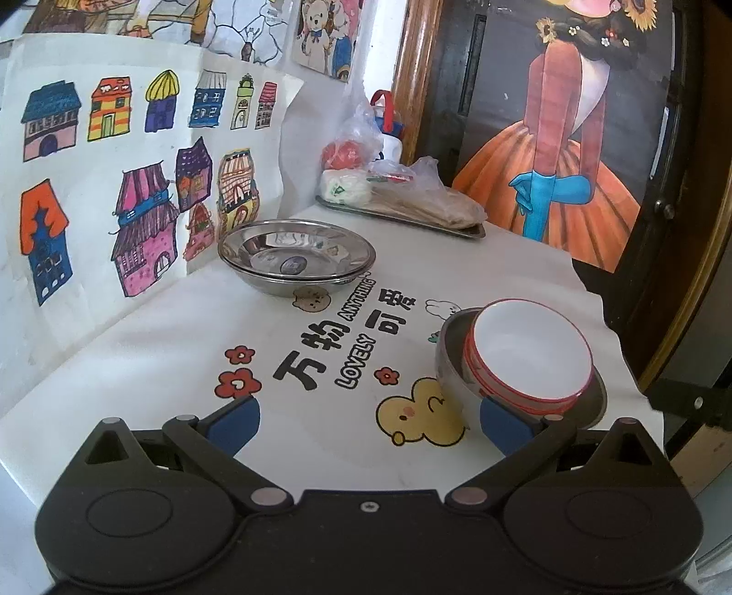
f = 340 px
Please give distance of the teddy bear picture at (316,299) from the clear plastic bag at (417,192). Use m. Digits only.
0.332
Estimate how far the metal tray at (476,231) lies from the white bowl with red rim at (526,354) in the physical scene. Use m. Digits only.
0.423
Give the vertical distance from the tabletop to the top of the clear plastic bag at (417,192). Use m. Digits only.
0.093
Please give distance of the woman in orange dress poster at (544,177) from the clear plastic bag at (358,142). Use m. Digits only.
0.593
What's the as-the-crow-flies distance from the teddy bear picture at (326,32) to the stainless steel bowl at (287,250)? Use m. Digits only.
0.383
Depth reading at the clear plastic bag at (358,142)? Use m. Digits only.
0.566
